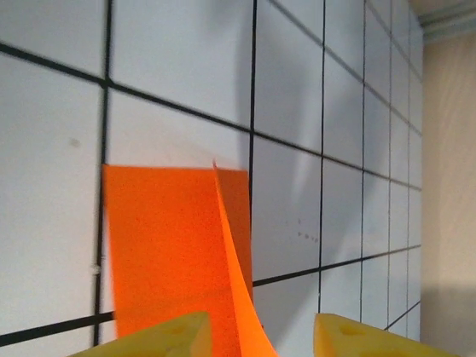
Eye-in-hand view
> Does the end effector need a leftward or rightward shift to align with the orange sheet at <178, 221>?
left
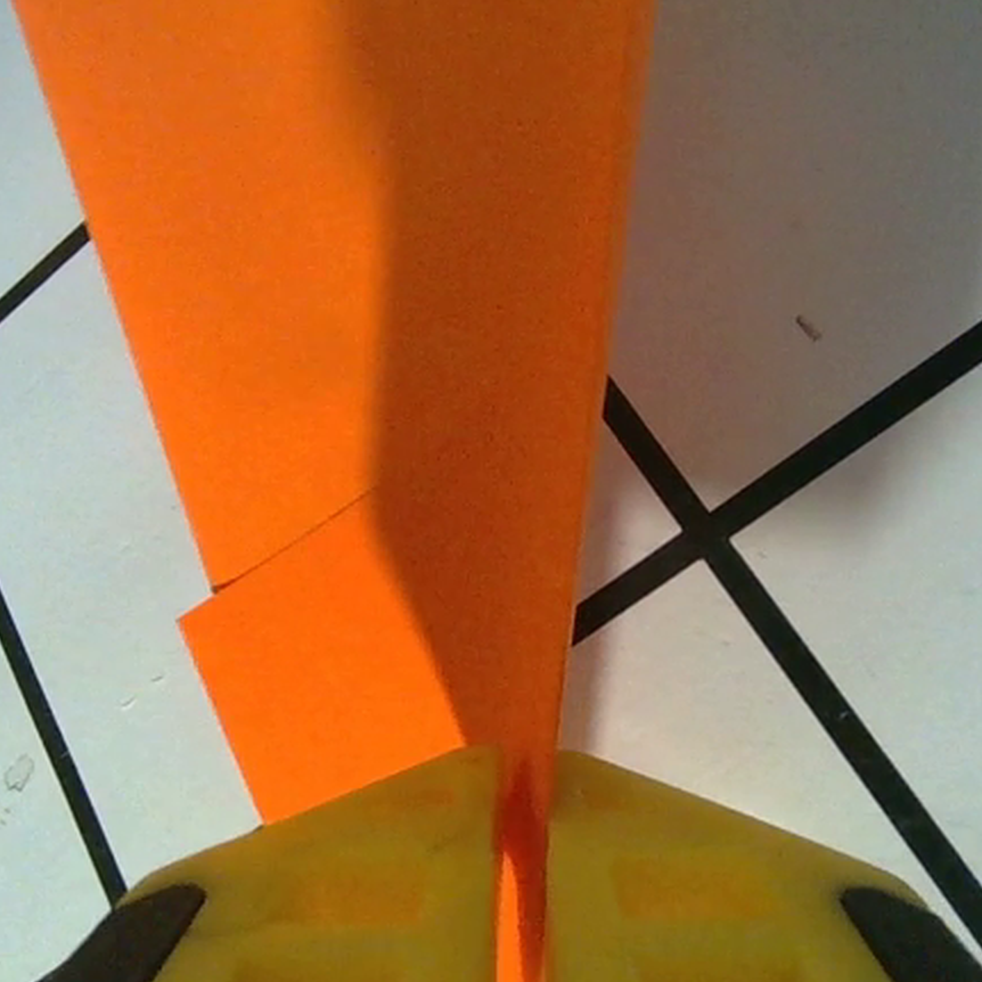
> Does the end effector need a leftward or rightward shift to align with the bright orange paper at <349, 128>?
left
